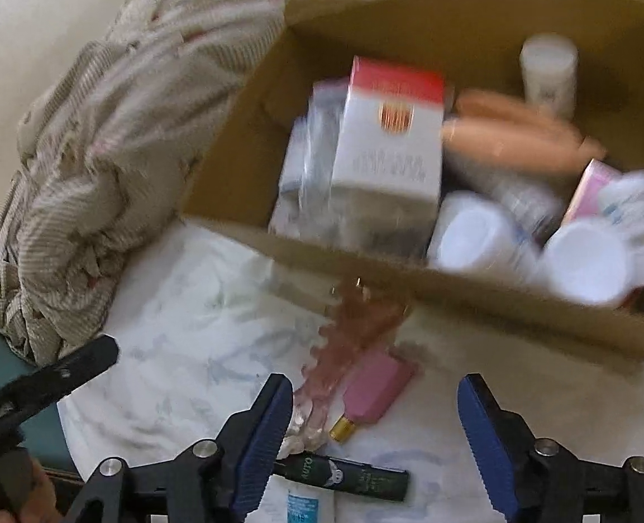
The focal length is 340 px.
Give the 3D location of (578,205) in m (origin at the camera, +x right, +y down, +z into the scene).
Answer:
(0.124, -0.031, 0.134)

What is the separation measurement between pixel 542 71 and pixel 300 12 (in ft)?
0.66

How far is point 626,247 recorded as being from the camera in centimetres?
9.1

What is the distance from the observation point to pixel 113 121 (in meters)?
0.32

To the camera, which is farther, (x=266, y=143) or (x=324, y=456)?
(x=266, y=143)

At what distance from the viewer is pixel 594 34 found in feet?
0.40

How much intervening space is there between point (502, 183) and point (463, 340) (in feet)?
0.29

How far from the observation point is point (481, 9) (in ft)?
0.51

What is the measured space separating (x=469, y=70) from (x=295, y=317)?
224 millimetres

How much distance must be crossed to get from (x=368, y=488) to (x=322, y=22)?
311 millimetres

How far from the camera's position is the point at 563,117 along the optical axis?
166 millimetres

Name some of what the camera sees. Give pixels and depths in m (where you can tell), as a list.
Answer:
- open cardboard box [483,298]
- small blue-labelled bottle [310,516]: 0.152 m
- dark green tube [354,477]: 0.153 m

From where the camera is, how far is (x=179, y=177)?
379mm

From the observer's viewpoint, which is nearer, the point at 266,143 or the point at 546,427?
the point at 546,427

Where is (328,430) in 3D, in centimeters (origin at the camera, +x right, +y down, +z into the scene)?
(0.2, 10.1, 19.1)

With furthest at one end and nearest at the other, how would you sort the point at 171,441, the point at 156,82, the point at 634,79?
the point at 156,82 → the point at 171,441 → the point at 634,79

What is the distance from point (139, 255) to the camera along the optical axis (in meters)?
0.42

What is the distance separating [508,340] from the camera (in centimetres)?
15.9
